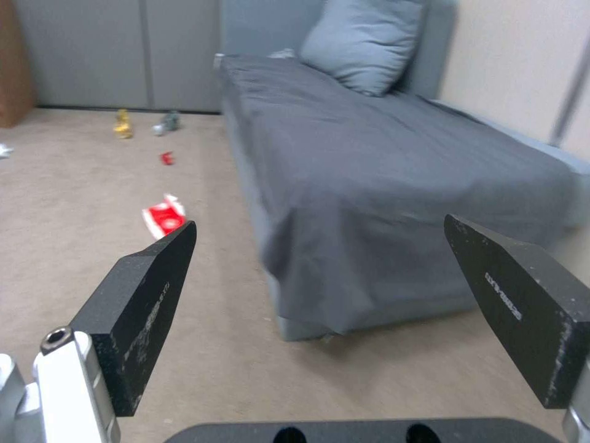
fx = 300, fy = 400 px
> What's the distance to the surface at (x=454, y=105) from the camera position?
It's about 43 inches away.
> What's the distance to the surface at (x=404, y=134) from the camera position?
It's about 29 inches away.
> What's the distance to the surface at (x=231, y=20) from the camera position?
It's about 58 inches away.
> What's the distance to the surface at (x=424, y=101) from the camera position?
It's about 41 inches away.
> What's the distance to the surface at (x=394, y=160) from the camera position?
It's about 23 inches away.
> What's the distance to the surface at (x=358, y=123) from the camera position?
It's about 28 inches away.
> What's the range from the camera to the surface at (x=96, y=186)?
38 inches from the camera.
